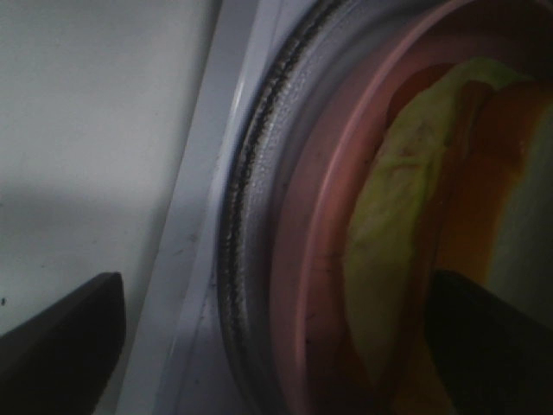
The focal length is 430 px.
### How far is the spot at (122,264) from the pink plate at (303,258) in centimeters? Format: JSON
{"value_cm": 8.9}

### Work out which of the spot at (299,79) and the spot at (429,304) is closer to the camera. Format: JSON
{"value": "spot at (429,304)"}

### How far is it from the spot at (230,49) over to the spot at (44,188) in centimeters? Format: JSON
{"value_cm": 8.4}

